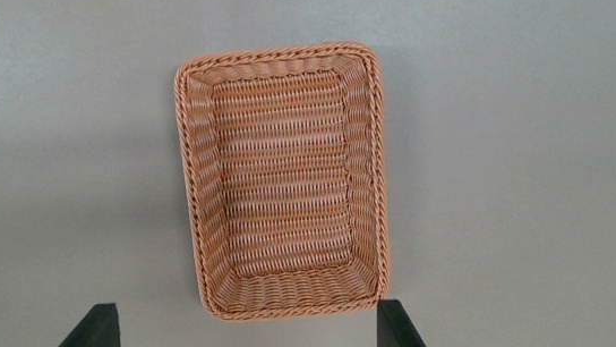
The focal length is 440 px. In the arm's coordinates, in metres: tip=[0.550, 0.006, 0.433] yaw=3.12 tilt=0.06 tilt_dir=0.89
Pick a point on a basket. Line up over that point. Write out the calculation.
Basket: pixel (281, 125)
Going straight down, the gripper lands at: (278, 141)
Offset right in the picture ~ 0.005 m
Offset up in the picture ~ 0.022 m
Picture right, in the arm's axes = (cos(yaw), sin(yaw)) = (cos(3.12), sin(3.12)) = (-1.000, 0.022)
Picture up, in the arm's axes = (-sin(yaw), cos(yaw)) = (-0.022, -1.000)
Move = offset right * picture right + offset up * picture up = 0.005 * (-1.000, 0.022) + 0.022 * (-0.022, -1.000) = (-0.005, -0.022) m
Goal = tip + move = (0.550, 0.006) + (-0.005, -0.022) = (0.545, -0.016) m
Length of the move = sqrt((-0.005)**2 + (-0.022)**2) = 0.023 m
Lined up before the move (within 0.02 m)? 0.023 >= 0.02, so no
